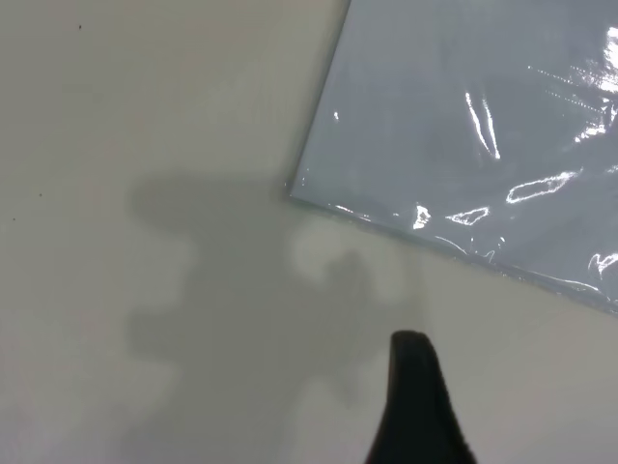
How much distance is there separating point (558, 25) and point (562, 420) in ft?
0.760

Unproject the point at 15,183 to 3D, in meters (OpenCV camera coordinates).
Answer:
(-0.160, -0.030, 0.319)

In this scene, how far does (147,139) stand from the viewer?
1.068ft

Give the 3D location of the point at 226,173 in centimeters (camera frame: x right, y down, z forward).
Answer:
(-5.0, -3.7, 33.1)

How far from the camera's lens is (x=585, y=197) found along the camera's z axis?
0.351 meters

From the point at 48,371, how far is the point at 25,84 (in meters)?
0.155

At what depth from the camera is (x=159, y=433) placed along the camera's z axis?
330 millimetres

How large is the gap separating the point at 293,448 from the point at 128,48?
23.9cm

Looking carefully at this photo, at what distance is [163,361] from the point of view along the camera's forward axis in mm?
329

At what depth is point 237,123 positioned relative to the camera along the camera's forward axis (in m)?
0.330

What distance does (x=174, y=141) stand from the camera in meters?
0.327

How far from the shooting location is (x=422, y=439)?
3.43 inches

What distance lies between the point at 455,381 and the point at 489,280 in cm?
6.2

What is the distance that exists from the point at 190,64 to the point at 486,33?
6.64 inches

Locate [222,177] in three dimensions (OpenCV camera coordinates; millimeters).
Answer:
(-52, -34, 330)

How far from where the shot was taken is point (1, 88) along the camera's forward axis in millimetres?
317

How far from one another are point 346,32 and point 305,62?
0.028m

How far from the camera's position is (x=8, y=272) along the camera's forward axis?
32.0 cm
